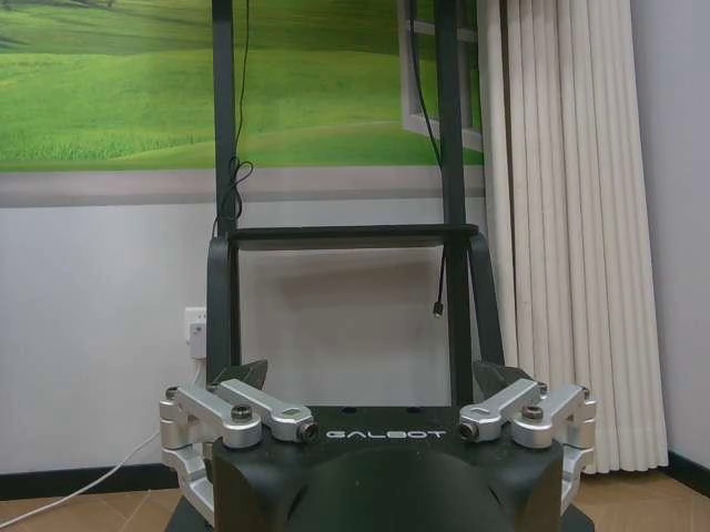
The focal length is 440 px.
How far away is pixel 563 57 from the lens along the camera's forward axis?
1.00 meters

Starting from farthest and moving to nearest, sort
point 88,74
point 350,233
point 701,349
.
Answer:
point 88,74, point 701,349, point 350,233

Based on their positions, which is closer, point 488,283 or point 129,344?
point 488,283

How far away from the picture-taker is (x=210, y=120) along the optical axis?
3.466 feet

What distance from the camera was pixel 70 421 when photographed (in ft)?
3.34

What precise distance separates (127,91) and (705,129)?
1292mm

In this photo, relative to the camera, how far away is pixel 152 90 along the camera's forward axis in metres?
1.05

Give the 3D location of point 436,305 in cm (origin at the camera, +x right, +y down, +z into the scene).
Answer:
(19.5, 8.2, 96.2)

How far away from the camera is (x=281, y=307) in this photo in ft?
3.49

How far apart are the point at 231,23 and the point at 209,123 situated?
0.754 ft

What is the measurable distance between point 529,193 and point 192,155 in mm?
802

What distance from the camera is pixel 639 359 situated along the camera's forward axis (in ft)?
3.26

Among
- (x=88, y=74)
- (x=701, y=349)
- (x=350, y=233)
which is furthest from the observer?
(x=88, y=74)

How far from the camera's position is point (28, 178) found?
3.342 feet

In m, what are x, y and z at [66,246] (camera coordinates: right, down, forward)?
(-0.670, -0.052, 1.024)

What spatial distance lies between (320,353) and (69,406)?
0.60 m

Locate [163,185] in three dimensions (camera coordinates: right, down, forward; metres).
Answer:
(-0.446, -0.200, 1.046)

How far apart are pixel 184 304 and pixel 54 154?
1.540ft

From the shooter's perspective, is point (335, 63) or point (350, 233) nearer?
point (350, 233)

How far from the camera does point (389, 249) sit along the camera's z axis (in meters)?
1.09

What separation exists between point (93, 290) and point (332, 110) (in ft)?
2.38

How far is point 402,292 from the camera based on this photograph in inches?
42.91

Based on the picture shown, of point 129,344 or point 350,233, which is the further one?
point 129,344
